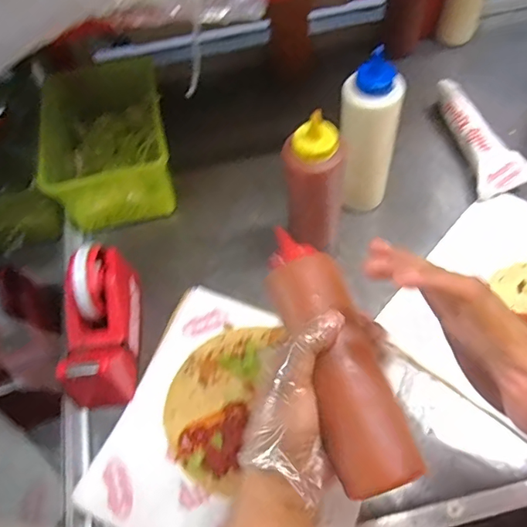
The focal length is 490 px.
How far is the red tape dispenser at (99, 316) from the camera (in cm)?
52.1
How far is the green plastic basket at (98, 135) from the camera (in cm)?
65.2
